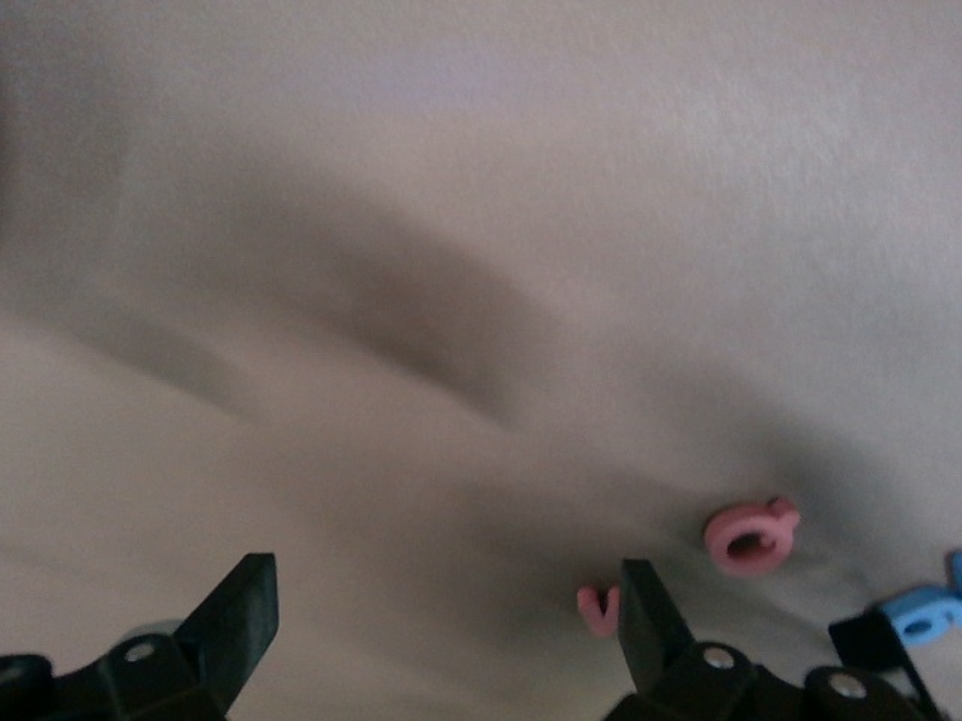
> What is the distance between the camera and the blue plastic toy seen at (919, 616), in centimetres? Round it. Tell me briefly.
25 cm from the camera.
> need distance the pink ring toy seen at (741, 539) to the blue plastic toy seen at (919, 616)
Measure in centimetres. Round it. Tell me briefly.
approx 9 cm
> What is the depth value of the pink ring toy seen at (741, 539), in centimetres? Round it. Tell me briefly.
It's about 24 cm away.
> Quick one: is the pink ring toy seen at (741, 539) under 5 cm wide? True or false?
True
